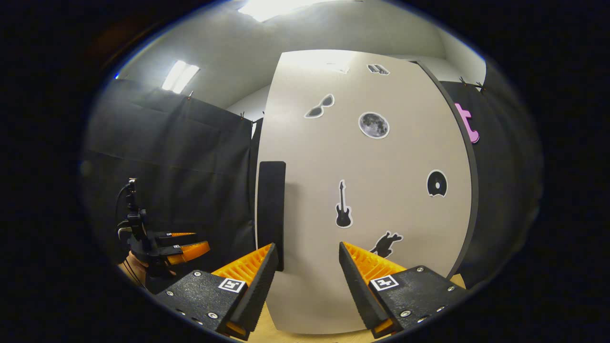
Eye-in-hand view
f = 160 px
Can you tell how far pixel 231,151 is from the camera? (in cm) Answer in a sentence.
Relative to the camera, pixel 231,151 sits at a depth of 124 centimetres.

What's the depth to pixel 250,235? (in cm) Answer in a sentence.
The range from the camera to pixel 250,235 is 106 centimetres.

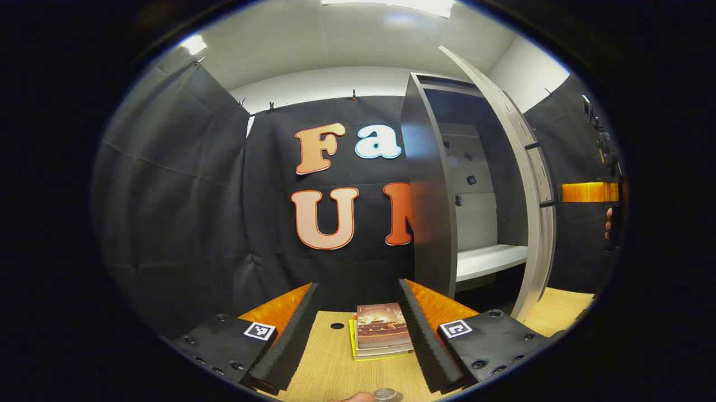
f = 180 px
Can you tell how far pixel 436,130 is from the camera? (in cm) Answer in a sentence.
Relative to the camera, pixel 436,130 sits at a depth of 36 centimetres.

What's the depth to pixel 453,306? (in cm) Answer in a sentence.
The range from the camera to pixel 453,306 is 9 centimetres.

